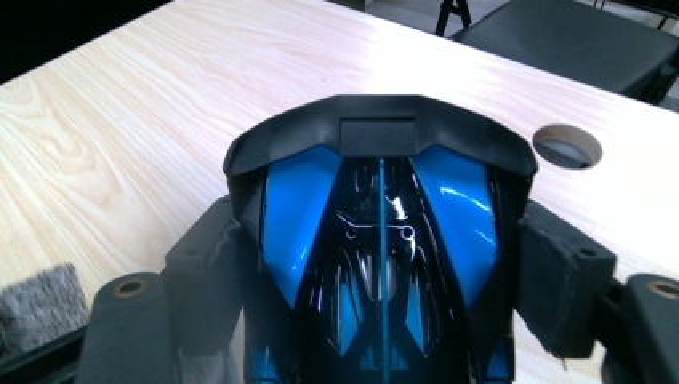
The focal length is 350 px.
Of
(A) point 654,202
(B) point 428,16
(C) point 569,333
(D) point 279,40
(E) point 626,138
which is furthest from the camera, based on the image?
(B) point 428,16

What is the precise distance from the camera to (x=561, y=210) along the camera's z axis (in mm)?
242

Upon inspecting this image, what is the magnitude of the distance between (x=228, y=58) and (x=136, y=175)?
0.585ft

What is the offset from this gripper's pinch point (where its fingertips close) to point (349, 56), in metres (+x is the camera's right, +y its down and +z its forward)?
(0.003, -0.153, 0.266)

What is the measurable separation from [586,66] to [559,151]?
532 mm

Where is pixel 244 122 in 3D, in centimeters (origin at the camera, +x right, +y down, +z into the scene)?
(-9.0, -6.6, 33.2)

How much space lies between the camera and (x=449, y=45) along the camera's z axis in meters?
0.373

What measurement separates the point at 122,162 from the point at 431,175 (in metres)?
0.327

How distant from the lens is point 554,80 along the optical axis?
12.67 inches

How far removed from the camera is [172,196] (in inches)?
11.28

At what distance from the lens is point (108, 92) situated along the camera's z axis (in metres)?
0.388

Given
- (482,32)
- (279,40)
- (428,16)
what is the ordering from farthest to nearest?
(428,16) > (482,32) > (279,40)

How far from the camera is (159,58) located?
42.1 centimetres

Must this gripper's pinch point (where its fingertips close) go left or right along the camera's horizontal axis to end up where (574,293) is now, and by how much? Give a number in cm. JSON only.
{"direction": "right", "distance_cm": 3.5}

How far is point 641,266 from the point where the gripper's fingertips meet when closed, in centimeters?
20.8

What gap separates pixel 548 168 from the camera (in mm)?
263

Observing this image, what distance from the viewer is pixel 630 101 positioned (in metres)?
0.296

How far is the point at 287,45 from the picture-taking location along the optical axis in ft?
1.335

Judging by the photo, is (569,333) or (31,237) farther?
(31,237)

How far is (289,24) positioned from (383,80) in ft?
0.556

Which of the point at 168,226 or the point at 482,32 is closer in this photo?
the point at 168,226

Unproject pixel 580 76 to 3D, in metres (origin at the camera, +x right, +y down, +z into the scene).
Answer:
(0.461, -0.221, 0.658)

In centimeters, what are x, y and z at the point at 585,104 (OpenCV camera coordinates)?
(21.3, -7.5, 29.9)

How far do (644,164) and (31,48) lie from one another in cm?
89.4

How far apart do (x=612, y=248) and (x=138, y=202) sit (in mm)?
348

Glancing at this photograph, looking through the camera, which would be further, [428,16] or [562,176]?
[428,16]

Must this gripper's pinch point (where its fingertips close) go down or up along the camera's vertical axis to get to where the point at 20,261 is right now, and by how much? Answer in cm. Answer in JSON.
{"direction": "down", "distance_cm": 4.7}
